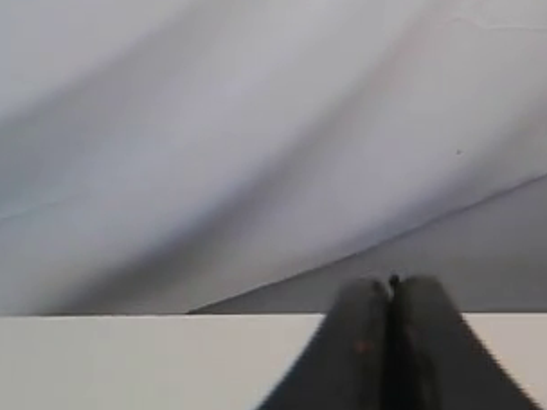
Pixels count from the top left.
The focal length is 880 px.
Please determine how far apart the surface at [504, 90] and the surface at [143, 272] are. About 0.481m.
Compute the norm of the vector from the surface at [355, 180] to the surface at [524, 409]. approx 0.966m
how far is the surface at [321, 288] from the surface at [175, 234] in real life Estimated: 0.190m.
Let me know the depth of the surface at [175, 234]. 1.075m or so.
